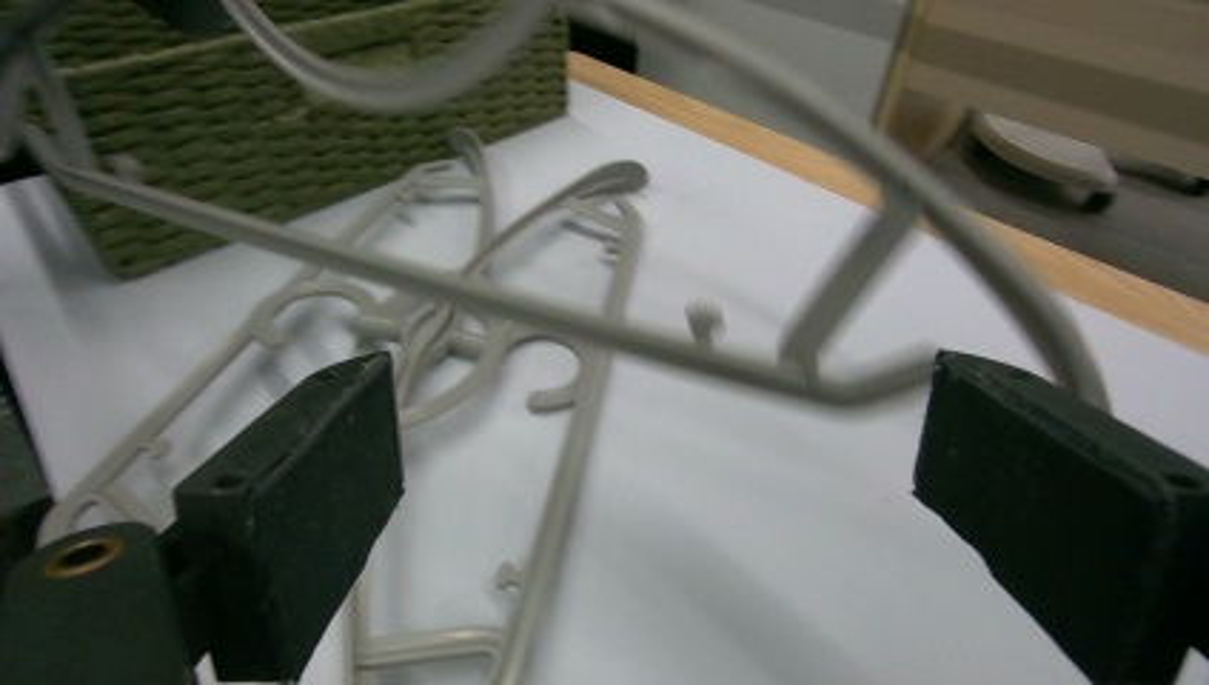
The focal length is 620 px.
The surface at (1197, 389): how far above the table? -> 0 millimetres.
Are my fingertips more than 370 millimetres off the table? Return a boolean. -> False.
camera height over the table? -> 245 millimetres.
